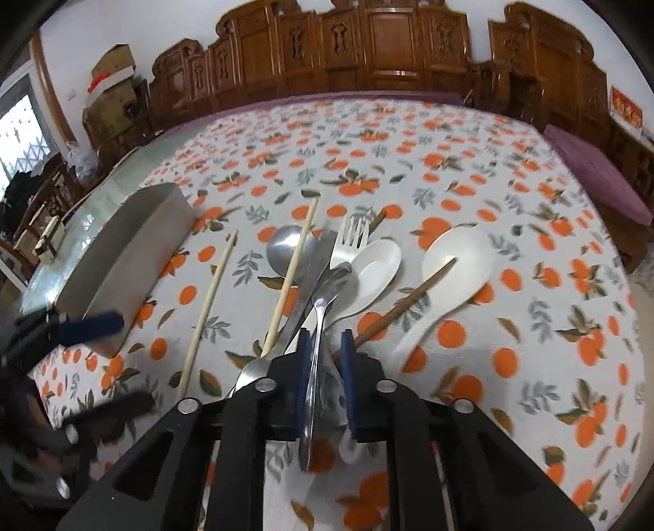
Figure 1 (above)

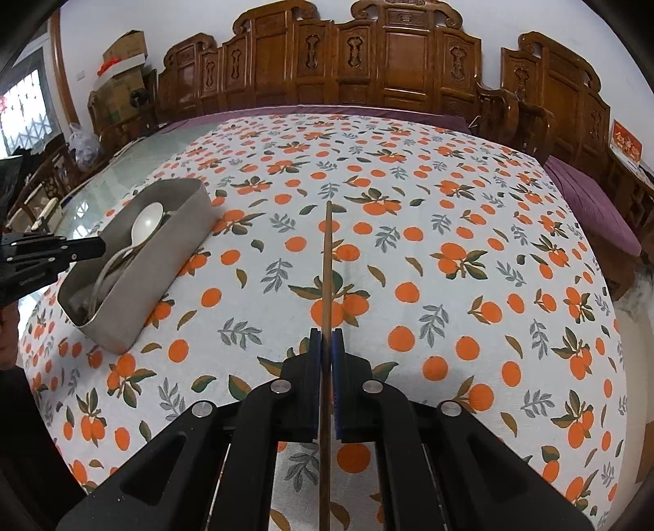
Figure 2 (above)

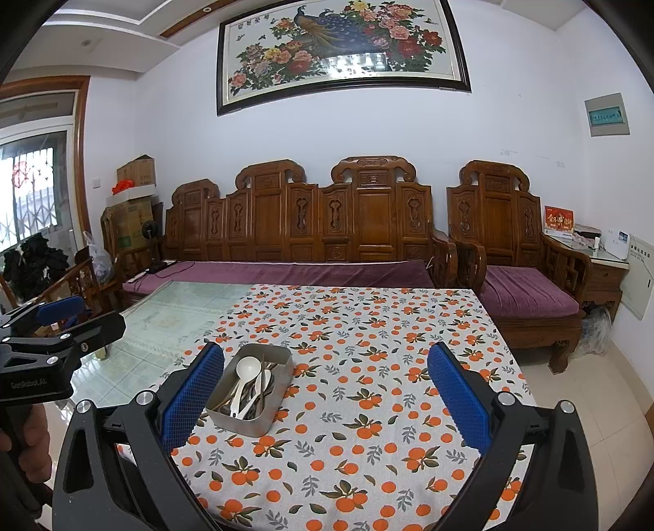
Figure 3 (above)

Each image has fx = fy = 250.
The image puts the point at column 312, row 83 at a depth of 1.317 m.
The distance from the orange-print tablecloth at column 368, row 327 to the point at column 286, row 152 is 1.356 m.
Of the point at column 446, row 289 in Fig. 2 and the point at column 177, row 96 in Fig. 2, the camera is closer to the point at column 446, row 289 in Fig. 2.
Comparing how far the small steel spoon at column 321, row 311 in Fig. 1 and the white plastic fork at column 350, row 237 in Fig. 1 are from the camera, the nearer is the small steel spoon.
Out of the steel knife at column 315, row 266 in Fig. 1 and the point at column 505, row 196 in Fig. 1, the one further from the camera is the point at column 505, row 196 in Fig. 1.
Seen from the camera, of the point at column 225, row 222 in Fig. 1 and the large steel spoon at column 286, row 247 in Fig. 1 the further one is the point at column 225, row 222 in Fig. 1.
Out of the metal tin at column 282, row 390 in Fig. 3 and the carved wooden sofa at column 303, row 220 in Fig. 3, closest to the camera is the metal tin.
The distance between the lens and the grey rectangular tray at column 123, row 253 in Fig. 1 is 0.180 m.
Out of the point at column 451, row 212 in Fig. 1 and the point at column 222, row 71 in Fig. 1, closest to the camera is the point at column 451, row 212 in Fig. 1.
